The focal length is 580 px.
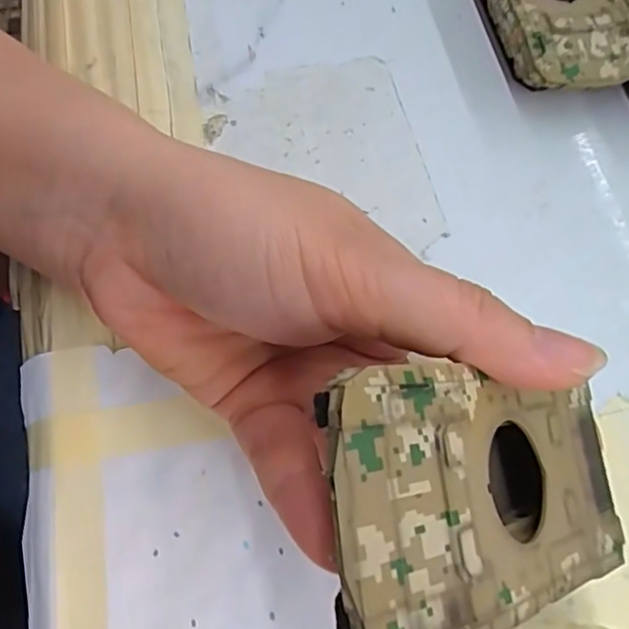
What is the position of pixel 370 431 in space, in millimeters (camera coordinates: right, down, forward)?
(9, 20, 109)

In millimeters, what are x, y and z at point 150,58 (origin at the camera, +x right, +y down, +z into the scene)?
(-69, -108, 229)

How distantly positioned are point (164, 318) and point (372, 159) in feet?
0.408

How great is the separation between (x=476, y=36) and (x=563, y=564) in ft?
0.718

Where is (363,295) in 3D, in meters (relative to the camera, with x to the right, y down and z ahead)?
(0.010, -0.004, 0.128)

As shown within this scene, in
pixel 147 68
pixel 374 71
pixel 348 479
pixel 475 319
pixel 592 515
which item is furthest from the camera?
pixel 374 71

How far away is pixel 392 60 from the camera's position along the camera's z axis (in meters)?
0.254

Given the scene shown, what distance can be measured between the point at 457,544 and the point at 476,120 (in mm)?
186

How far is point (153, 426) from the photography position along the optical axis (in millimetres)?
191

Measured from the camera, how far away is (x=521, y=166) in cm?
24.5

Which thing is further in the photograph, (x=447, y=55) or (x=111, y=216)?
(x=447, y=55)

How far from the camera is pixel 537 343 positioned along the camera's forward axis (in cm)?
13.2

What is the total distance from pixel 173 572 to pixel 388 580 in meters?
0.098

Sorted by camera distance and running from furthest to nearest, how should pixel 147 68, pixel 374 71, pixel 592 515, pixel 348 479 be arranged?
pixel 374 71, pixel 147 68, pixel 592 515, pixel 348 479

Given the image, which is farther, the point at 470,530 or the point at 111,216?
the point at 111,216

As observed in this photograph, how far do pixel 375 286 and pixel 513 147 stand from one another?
0.152 meters

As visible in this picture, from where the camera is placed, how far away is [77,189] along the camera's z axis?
0.148m

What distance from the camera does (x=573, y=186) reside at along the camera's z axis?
0.808ft

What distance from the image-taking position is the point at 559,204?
0.242m

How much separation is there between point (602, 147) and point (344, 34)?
0.396 feet

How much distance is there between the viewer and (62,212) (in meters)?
0.153

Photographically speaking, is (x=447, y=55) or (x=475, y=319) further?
(x=447, y=55)

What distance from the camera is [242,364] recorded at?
16.5cm
